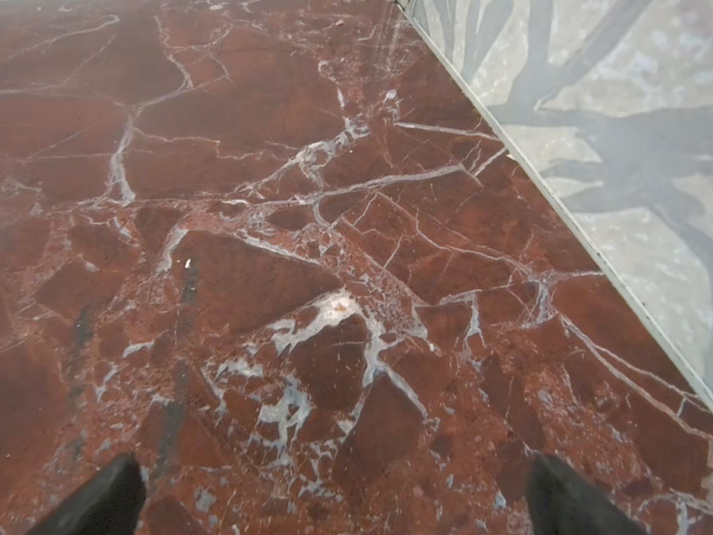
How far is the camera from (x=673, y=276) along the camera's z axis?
0.957ft

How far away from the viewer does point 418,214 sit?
0.858 feet

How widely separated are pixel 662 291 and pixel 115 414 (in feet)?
1.172

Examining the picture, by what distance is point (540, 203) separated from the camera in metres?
0.285

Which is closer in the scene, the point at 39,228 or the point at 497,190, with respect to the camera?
the point at 39,228

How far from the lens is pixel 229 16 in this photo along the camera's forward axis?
33.1cm

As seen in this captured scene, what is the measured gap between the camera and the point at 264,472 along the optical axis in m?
0.177

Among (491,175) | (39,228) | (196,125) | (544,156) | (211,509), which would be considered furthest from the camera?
(544,156)

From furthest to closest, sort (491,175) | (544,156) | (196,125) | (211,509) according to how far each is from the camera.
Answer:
(544,156) → (491,175) → (196,125) → (211,509)

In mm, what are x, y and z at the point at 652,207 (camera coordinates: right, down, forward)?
(209, -41, 291)

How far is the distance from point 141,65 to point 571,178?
35.9 cm

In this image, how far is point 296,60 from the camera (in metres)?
0.318

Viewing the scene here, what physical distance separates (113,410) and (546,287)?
245mm

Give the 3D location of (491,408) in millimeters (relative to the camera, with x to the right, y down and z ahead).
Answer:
(68, 67, 209)

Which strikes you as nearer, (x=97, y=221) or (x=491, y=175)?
(x=97, y=221)

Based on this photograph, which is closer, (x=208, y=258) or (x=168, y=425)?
(x=168, y=425)

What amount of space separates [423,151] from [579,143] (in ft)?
0.450

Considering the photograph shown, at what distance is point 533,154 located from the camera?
14.55 inches

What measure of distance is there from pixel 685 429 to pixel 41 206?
0.375 metres

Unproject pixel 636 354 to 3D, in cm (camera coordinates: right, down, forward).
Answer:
(16.0, 4.6, 23.9)

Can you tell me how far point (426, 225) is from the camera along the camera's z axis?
259 millimetres

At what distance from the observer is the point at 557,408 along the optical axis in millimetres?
216

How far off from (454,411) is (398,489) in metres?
0.045
